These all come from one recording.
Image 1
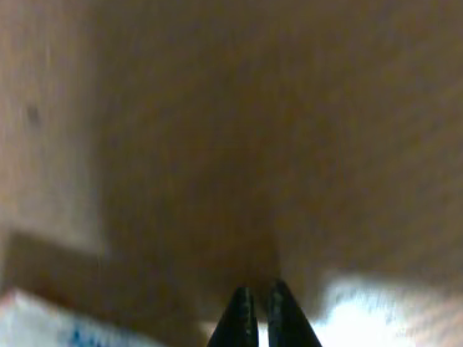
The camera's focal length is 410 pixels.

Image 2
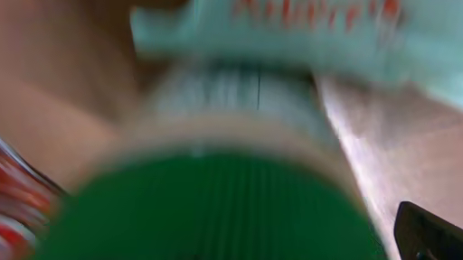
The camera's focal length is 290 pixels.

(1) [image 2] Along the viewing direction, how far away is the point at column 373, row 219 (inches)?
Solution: Around 5 inches
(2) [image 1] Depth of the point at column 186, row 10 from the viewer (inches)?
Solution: Around 3 inches
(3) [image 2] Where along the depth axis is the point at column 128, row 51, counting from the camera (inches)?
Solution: Around 4 inches
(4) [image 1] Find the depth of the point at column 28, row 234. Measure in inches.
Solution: Around 4 inches
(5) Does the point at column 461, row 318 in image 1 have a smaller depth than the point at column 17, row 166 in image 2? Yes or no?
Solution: Yes
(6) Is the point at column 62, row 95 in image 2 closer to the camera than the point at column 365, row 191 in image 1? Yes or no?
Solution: No
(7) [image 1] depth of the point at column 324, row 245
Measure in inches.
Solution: Around 4 inches
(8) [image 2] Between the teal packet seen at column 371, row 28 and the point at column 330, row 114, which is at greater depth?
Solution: The point at column 330, row 114
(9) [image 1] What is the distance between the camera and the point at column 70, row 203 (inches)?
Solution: Around 4 inches
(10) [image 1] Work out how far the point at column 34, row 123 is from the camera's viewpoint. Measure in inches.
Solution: Around 4 inches
